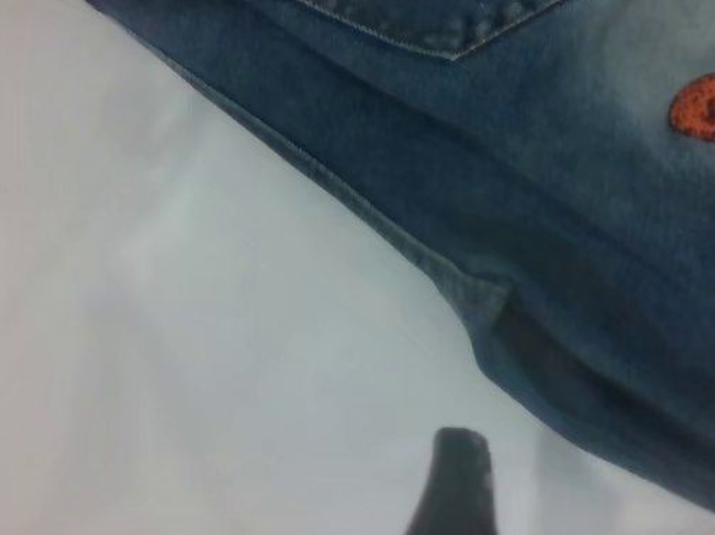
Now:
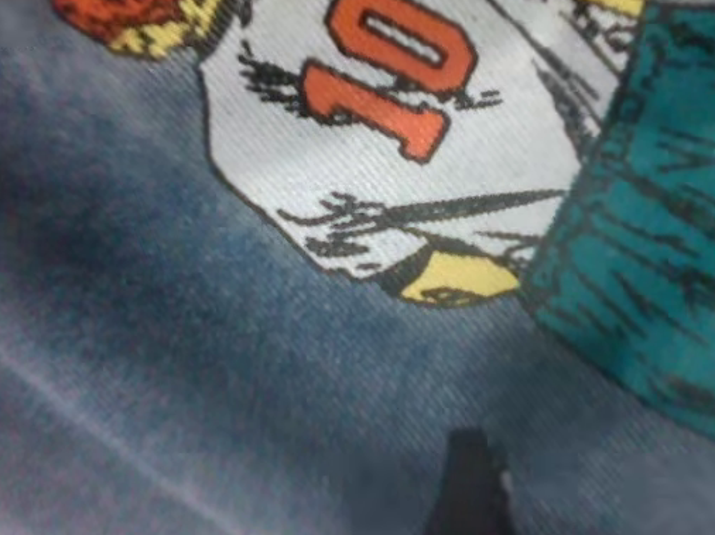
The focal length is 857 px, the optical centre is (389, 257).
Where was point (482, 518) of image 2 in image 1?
on the gripper
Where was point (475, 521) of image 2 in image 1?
on the gripper
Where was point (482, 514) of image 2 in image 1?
on the gripper
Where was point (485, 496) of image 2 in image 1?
on the gripper
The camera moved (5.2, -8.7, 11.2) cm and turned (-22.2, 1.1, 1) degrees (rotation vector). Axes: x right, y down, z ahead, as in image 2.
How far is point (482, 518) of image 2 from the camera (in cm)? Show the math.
Match in image 1: it moves with the camera, so can't triangulate
Estimated depth ≈ 9.9 cm
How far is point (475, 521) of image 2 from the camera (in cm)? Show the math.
Match in image 1: it moves with the camera, so can't triangulate
Estimated depth ≈ 9.8 cm
